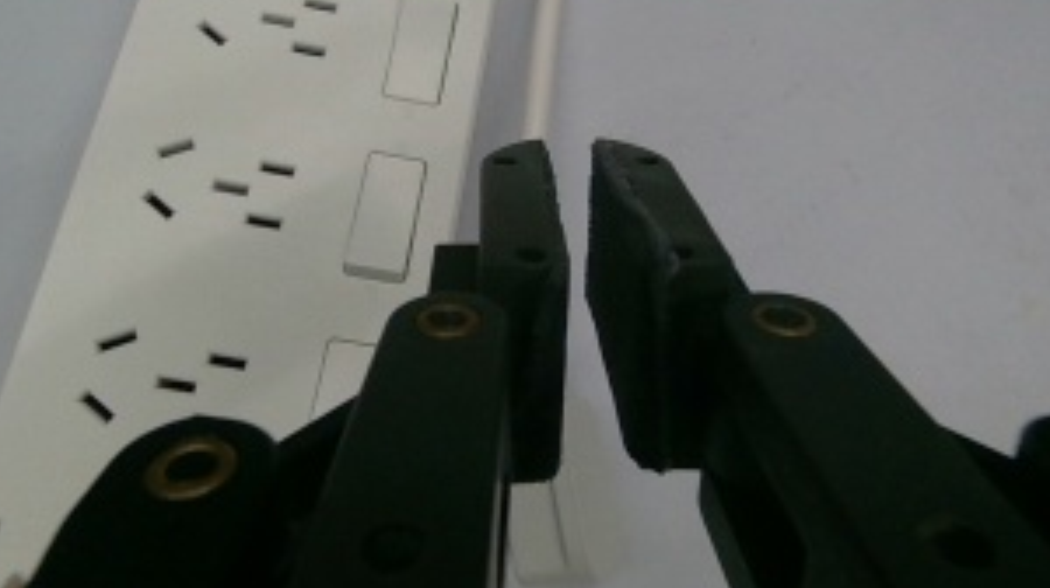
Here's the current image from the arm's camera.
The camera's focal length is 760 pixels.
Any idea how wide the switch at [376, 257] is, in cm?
1.2cm.
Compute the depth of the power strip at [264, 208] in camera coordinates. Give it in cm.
17.0cm.
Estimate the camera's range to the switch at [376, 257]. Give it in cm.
16.7cm.
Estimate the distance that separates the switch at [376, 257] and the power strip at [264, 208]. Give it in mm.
28mm.
